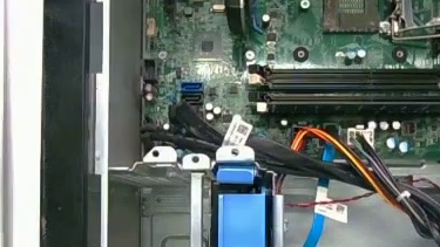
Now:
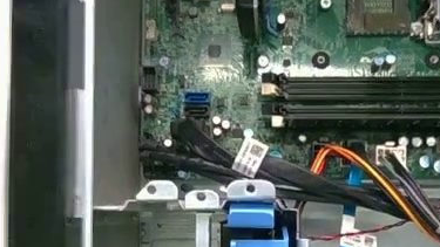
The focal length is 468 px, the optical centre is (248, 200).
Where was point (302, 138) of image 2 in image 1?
[283, 122]
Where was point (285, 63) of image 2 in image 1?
[269, 57]
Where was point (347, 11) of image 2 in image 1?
[324, 11]
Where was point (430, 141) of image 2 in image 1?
[395, 124]
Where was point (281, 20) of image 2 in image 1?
[265, 19]
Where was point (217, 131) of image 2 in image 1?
[209, 116]
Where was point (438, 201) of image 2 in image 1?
[403, 178]
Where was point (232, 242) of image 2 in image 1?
[220, 196]
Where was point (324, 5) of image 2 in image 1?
[303, 6]
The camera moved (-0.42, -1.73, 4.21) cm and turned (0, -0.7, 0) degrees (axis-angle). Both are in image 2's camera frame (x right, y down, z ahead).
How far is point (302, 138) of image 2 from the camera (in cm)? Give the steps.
Same point in image 1: (283, 122)
Lens distortion: small
With the camera's turn undone = (283, 122) rotated by (0, 0.7, 0) degrees = (289, 122)
Parallax in y = 122 − 138 = -16 px
Pixels from centre = 122 − 200 = -78 px
Depth = (focal length × move down − pixels from centre × move ahead) / parallax = (468 × (-1.73) − (-78) × 4.21) / (-16) = (-809.64 − (-328.38)) / (-16) = -481.26 / (-16) = 30.1 cm
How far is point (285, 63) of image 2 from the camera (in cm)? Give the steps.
Same point in image 1: (269, 57)
Lens distortion: small
With the camera's turn undone = (269, 57) rotated by (0, 0.7, 0) degrees = (275, 57)
Parallax in x = 275 − 285 = -10 px
Pixels from centre = 275 − 248 = 27 px
Depth = (focal length × move right − pixels from centre × move ahead) / parallax = (468 × (-0.42) − 27 × 4.21) / (-10) = (-196.56 − 113.67) / (-10) = -310.23 / (-10) = 31.0 cm
